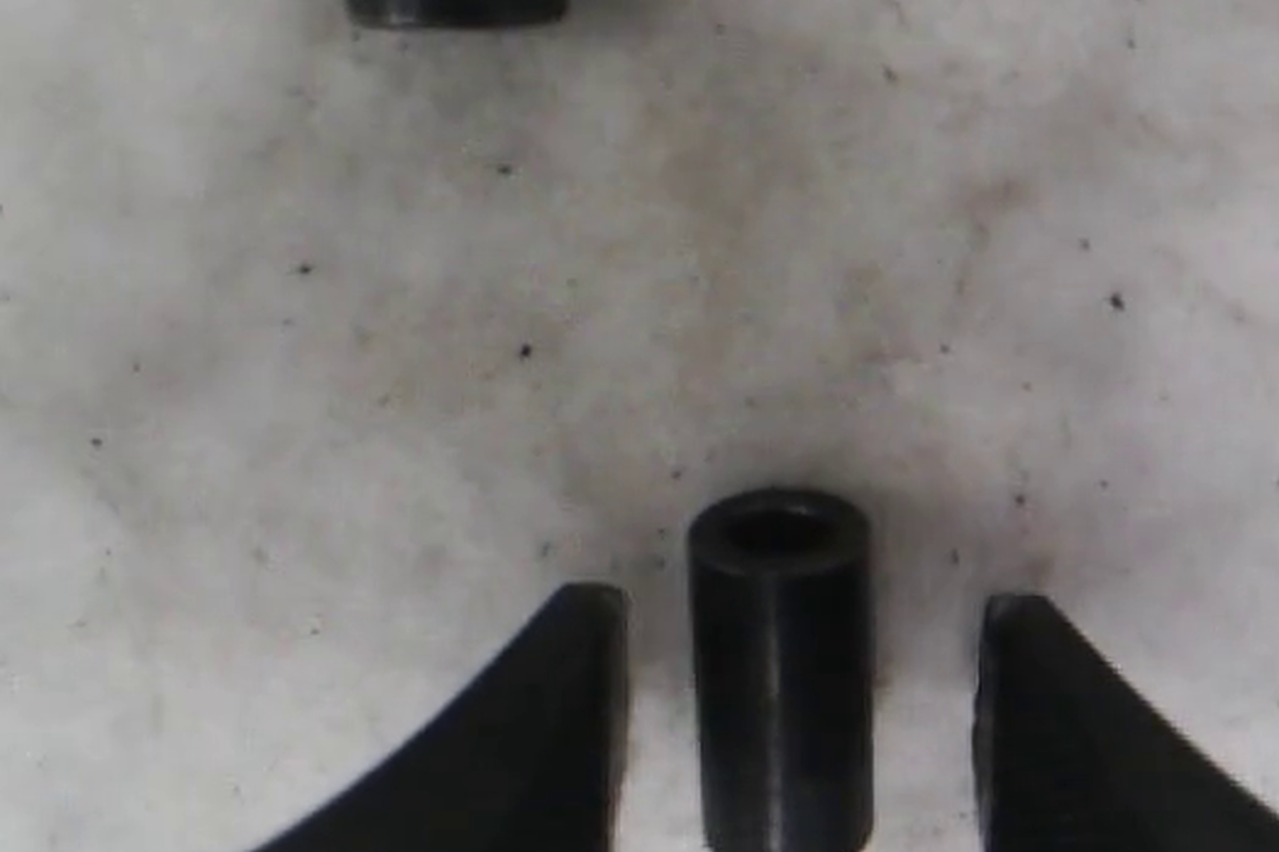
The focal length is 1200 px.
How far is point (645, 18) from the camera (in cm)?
11.0
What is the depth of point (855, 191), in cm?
11.5
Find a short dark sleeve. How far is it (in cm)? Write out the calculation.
Pixel: (784, 687)
Opposite edges: (695, 687), (871, 682)
Apparent size = √((871 - 695)² + (687 - 682)²) = 176 px
Actual size ≈ 1.7 cm
Depth = focal length · actual size / apparent size = 1200 · 1.7 / 176 = 11.6 cm
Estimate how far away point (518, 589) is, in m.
0.126
